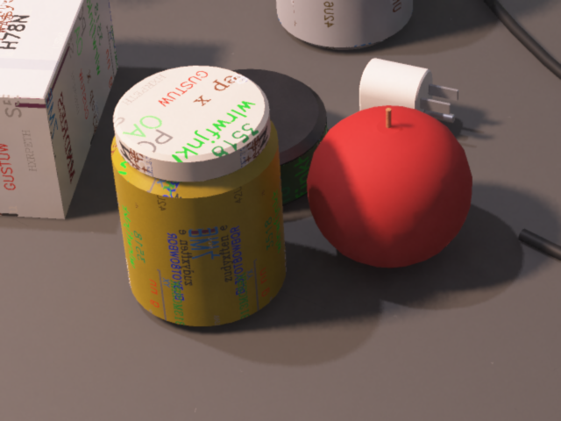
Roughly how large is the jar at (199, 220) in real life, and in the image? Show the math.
Real size ≈ 12.2 cm
Endpoints: (189, 67), (206, 326)
Size in the image = sqrt((206 - 189)^2 + (326 - 67)^2) = 260 px
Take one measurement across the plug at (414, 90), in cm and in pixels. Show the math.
Real size ≈ 5.2 cm
Endpoints: (360, 83), (457, 96)
Size in the image = sqrt((457 - 360)^2 + (96 - 83)^2) = 98 px
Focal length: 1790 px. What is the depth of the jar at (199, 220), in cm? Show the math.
Distance from the camera = focal length * real size / size in the image = 1790 * 12.2 / 260 = 84.0 cm
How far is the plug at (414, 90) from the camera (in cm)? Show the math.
Distance from the camera = focal length * real size / size in the image = 1790 * 5.2 / 98 = 95.0 cm
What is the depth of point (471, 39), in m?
1.020
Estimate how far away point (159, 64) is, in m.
1.017
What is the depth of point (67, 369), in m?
0.835
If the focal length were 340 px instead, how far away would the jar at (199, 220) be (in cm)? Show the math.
Distance from the camera = focal length * real size / size in the image = 340 * 12.2 / 260 = 16.0 cm
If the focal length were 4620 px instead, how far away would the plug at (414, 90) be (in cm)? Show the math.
Distance from the camera = focal length * real size / size in the image = 4620 * 5.2 / 98 = 245.1 cm
